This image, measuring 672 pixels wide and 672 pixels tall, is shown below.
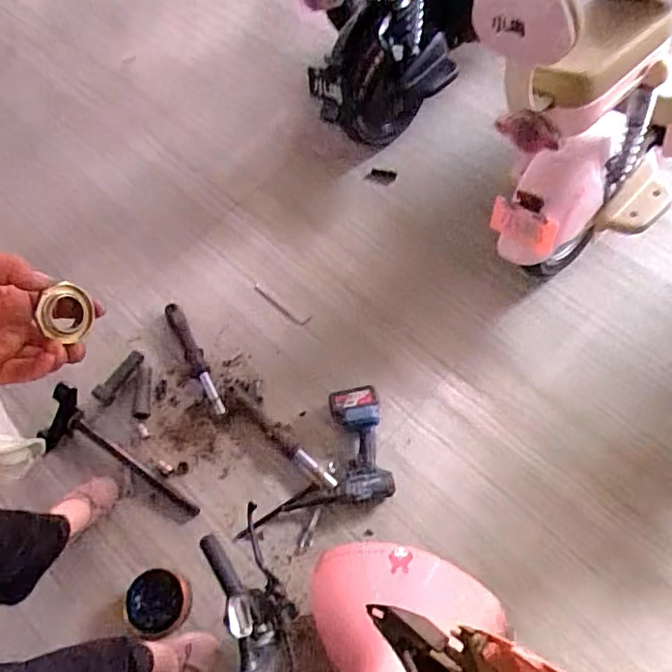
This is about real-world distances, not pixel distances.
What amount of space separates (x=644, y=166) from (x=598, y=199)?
0.565 ft

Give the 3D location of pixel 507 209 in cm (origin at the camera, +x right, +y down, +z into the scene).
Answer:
(37.7, -27.9, 121.2)

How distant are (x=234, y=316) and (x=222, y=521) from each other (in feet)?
1.636

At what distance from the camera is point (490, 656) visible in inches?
19.36

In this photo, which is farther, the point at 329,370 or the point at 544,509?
the point at 329,370

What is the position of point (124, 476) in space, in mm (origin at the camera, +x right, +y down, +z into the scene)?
(-479, 317, 1247)

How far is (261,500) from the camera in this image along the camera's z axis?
1213 millimetres

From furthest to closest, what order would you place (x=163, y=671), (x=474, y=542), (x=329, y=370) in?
(x=329, y=370) → (x=474, y=542) → (x=163, y=671)

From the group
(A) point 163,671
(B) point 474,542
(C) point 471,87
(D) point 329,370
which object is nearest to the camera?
(A) point 163,671

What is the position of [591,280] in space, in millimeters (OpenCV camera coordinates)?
(665, -145, 1436)

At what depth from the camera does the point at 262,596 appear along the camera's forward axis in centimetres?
92.3

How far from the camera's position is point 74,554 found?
3.804 feet

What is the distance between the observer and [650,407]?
130.1 cm

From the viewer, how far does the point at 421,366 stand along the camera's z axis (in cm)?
134.3

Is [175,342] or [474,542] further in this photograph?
[175,342]

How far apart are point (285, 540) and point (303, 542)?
39mm

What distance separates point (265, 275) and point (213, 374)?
0.303 meters

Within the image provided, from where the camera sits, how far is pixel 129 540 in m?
1.187

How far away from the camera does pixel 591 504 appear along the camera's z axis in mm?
1189

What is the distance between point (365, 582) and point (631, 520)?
24.52 inches

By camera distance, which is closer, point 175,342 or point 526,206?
point 526,206

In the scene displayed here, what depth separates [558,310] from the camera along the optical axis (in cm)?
140.8

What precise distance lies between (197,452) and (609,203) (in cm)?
108.3
